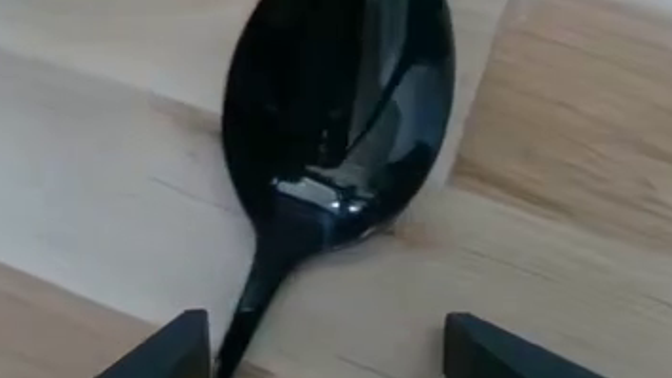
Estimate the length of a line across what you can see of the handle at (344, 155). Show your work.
Physical span: about 3.6 cm
Endpoints: (224, 153), (436, 157)
Span in the image = sqrt((436 - 224)^2 + (157 - 153)^2) = 212 px
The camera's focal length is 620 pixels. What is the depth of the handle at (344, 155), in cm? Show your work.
Depth = focal length * physical span / span in the image = 620 * 3.6 / 212 = 10.5 cm
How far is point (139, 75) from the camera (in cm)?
12.0
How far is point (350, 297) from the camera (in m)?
0.11
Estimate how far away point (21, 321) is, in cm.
13.1
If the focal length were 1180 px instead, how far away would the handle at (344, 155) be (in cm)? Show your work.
Depth = focal length * physical span / span in the image = 1180 * 3.6 / 212 = 20.0 cm
